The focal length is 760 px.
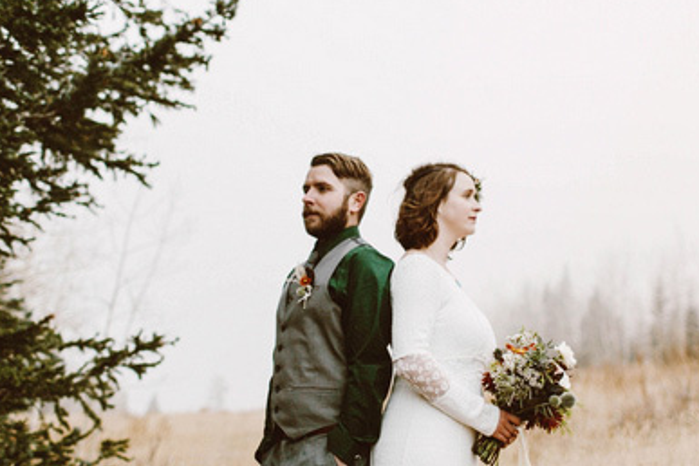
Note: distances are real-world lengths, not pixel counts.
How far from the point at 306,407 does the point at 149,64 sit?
3.44 metres

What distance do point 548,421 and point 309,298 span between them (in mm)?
1146

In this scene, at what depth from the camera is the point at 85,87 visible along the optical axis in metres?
5.56

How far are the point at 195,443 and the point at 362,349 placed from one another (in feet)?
53.0

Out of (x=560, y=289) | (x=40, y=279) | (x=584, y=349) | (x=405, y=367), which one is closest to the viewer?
(x=405, y=367)

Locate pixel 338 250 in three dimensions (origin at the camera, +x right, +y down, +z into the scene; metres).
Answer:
(-0.05, 0.08, 3.52)

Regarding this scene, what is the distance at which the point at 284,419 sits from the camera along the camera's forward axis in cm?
330

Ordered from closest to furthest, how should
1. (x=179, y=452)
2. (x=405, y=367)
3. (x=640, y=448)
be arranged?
1. (x=405, y=367)
2. (x=640, y=448)
3. (x=179, y=452)

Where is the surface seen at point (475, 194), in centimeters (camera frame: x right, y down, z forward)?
(61, -19, 361)

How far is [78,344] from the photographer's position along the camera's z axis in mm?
5297

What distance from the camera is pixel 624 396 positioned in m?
12.5

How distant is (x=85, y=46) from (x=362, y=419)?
400 cm

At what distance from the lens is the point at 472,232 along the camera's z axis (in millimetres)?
3495

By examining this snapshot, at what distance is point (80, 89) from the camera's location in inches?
219

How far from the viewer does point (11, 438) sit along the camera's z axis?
5.30 metres

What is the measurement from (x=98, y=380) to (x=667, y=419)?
880cm

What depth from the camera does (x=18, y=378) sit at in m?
5.08

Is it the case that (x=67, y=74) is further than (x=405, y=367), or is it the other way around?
(x=67, y=74)

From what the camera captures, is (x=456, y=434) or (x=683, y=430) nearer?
(x=456, y=434)

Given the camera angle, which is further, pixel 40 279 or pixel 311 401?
pixel 40 279

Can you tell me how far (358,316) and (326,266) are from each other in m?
0.31

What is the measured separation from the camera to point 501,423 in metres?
3.22

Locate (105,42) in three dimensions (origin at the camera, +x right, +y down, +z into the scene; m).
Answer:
(-1.85, -1.46, 5.79)
